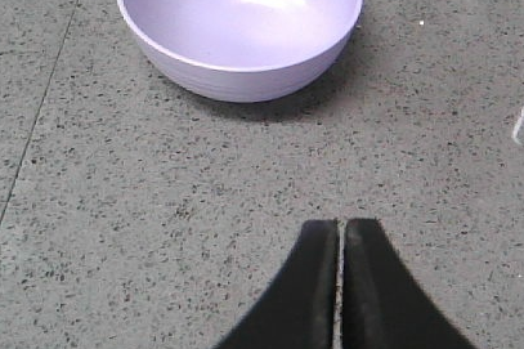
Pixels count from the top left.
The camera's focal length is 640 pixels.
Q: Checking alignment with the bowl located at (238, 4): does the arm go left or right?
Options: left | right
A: left
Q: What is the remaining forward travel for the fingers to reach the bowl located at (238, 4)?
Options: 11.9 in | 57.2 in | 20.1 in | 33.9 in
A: 11.9 in
